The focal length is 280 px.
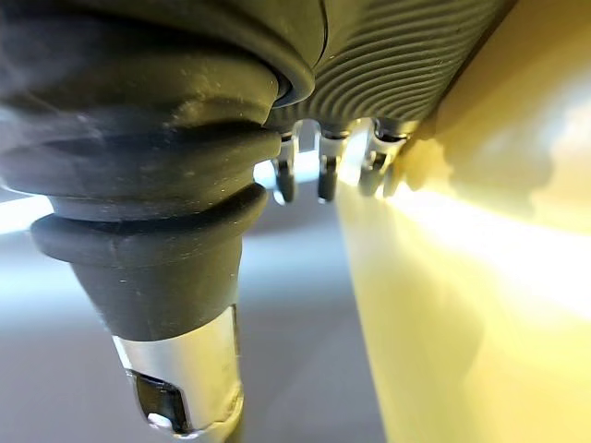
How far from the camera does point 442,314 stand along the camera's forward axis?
130mm

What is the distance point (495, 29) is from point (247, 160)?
0.295 ft

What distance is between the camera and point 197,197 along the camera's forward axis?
2.38 inches

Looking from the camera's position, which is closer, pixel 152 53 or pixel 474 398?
pixel 152 53

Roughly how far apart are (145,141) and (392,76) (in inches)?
3.13

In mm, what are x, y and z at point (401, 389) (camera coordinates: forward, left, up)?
(140, -57, -79)

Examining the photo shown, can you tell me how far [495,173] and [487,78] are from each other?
32mm

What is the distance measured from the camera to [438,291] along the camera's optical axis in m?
0.133

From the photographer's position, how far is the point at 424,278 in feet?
0.473

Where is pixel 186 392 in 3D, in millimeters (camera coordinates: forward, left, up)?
(91, 33, -52)

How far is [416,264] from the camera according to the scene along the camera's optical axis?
0.500ft

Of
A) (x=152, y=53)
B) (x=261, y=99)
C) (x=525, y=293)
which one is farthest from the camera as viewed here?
(x=525, y=293)

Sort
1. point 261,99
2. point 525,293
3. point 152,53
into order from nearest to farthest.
point 152,53, point 261,99, point 525,293

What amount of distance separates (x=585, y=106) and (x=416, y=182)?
76 millimetres

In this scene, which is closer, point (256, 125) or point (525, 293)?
point (256, 125)

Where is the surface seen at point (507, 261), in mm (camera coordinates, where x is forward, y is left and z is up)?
(95, -74, -10)

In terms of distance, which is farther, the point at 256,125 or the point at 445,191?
the point at 445,191

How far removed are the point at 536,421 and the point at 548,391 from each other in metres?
0.014

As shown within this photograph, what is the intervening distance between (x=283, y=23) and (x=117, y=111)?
1.42 inches

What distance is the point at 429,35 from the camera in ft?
0.254

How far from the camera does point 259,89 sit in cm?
6.2

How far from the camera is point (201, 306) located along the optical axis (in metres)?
0.079

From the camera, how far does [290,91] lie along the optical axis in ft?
0.255
